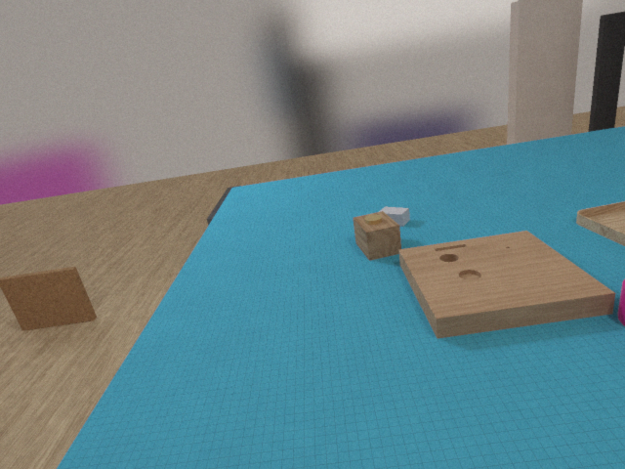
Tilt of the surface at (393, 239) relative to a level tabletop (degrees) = 90
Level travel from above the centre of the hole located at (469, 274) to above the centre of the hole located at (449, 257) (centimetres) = 5.2
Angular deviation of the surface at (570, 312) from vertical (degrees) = 0
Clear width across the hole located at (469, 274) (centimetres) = 2.6
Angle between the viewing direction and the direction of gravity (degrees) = 68
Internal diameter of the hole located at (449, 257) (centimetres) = 2.4
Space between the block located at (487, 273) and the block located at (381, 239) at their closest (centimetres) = 3.6
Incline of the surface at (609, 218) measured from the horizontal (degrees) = 2
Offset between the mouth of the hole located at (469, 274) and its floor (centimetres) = 0.6
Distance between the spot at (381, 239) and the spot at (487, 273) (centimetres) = 17.1
